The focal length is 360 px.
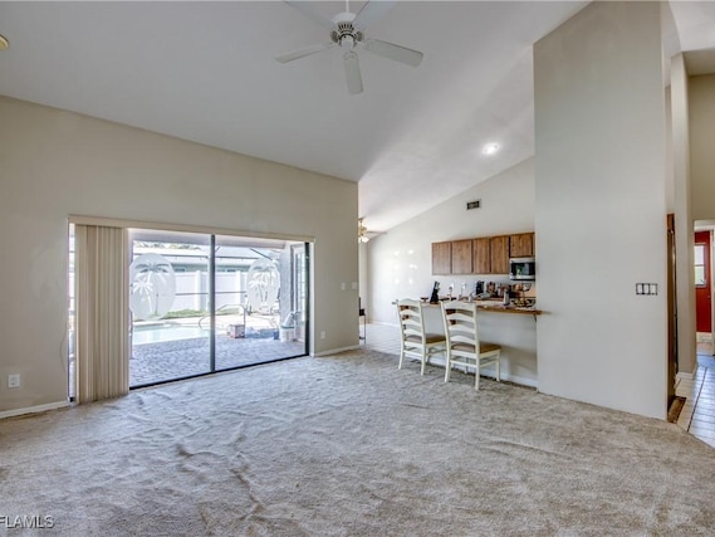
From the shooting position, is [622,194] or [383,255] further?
[383,255]

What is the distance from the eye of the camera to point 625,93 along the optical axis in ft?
10.9

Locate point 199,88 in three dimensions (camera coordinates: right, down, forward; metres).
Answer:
(-1.66, -1.89, 3.81)

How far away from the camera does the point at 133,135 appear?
4245mm

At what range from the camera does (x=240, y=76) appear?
12.2ft

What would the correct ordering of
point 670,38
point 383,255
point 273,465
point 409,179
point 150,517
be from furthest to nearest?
point 383,255, point 409,179, point 670,38, point 273,465, point 150,517

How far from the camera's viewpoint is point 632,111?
10.8 feet

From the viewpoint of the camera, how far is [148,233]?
4499mm

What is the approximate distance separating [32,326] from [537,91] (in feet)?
19.3

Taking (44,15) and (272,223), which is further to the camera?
(272,223)

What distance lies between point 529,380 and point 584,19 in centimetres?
395

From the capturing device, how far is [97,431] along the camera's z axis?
10.3 feet

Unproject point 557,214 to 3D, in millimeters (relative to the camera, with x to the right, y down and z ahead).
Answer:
(2182, -591, 3814)

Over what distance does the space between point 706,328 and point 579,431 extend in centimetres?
620

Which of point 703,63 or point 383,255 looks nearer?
point 703,63

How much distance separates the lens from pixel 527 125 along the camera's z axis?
586 centimetres

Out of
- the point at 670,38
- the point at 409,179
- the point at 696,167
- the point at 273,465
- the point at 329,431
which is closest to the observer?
the point at 273,465

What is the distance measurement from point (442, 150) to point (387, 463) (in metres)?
5.24

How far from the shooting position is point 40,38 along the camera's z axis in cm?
299

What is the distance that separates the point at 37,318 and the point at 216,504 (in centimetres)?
296

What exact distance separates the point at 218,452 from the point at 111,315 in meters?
2.30

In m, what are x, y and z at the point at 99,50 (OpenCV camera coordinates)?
(-2.24, -1.90, 3.19)

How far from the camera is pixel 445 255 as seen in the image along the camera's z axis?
8602mm
